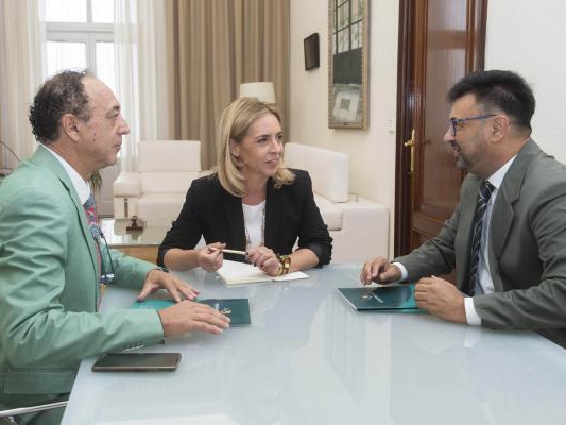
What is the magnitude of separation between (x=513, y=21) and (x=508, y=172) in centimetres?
140

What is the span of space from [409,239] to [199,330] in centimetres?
314

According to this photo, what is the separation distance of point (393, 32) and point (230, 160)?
2456 mm

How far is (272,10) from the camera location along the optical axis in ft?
24.2

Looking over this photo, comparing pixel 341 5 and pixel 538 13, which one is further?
pixel 341 5

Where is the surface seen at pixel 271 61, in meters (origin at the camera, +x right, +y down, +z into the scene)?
(-0.14, -1.86, 7.45)

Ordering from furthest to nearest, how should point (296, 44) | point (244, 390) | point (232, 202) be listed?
point (296, 44) → point (232, 202) → point (244, 390)

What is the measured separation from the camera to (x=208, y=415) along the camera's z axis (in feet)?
3.22

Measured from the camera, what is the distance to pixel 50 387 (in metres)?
1.33

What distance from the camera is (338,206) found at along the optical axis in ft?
14.1

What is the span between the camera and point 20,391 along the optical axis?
1329 millimetres

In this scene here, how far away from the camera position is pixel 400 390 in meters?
1.07

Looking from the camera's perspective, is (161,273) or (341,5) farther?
(341,5)

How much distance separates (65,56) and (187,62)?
150cm

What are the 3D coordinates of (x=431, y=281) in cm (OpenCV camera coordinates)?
(36, 16, 146)

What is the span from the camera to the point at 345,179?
439cm

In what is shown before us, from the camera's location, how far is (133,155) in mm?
7373

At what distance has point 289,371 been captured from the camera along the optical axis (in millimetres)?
1151

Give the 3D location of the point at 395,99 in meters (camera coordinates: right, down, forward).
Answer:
(0.79, -0.79, 4.26)

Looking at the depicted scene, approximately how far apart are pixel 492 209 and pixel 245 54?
6.16 metres

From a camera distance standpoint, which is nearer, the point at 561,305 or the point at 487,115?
the point at 561,305

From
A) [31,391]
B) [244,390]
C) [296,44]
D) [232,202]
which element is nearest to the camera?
[244,390]

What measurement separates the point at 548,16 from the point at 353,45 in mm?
2644
